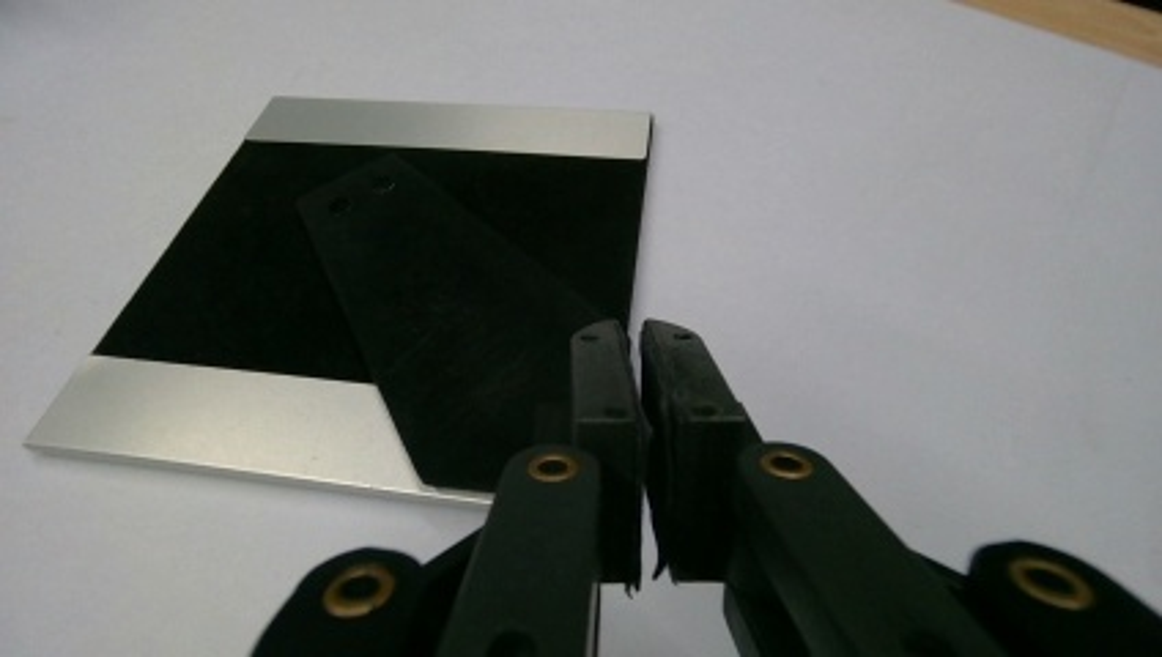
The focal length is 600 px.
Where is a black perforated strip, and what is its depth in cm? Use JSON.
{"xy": [439, 329], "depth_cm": 17.9}
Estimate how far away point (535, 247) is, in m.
0.200
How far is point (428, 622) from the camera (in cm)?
5.4
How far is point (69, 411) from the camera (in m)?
0.168
